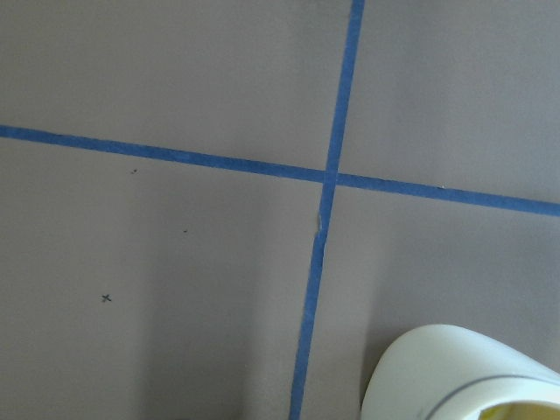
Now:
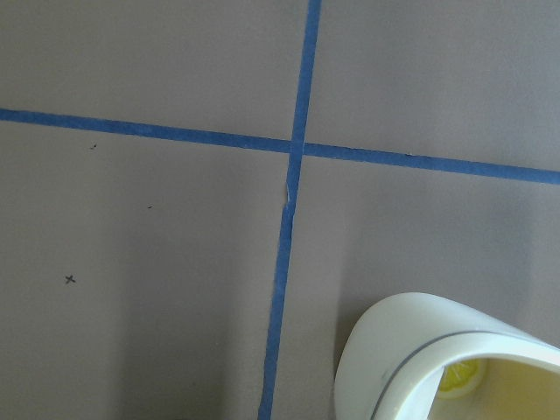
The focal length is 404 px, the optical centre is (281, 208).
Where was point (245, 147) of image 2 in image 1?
[280, 175]
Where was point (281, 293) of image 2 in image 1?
[310, 319]
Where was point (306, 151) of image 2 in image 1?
[339, 181]
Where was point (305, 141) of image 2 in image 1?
[339, 171]
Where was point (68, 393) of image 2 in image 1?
[101, 408]
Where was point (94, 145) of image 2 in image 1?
[135, 170]
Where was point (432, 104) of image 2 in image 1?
[465, 138]
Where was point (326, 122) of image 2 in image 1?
[360, 153]
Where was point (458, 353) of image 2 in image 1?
[496, 398]
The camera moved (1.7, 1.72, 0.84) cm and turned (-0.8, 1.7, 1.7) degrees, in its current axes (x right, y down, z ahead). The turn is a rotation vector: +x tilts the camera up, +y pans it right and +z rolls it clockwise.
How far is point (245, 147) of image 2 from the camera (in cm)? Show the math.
Match in image 1: (280, 175)
Lens distortion: small
Corrected for the turn = (280, 175) rotated by (0.8, -1.7, -1.7) degrees = (267, 170)
Disparity in y = 170 - 147 = 23 px
Pixels from centre = 170 - 208 = -38 px
Depth = (focal length × move down - pixels from centre × move ahead) / disparity = (404 × 1.72 - (-38) × 0.84) / 23 = (694.88 - (-31.92)) / 23 = 726.8 / 23 = 31.6 cm
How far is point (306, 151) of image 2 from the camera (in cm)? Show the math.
Match in image 1: (339, 181)
Lens distortion: small
Corrected for the turn = (339, 181) rotated by (0.8, -1.7, -1.7) degrees = (326, 174)
Disparity in y = 174 - 151 = 23 px
Pixels from centre = 174 - 208 = -34 px
Depth = (focal length × move down - pixels from centre × move ahead) / disparity = (404 × 1.72 - (-34) × 0.84) / 23 = (694.88 - (-28.56)) / 23 = 723.44 / 23 = 31.5 cm
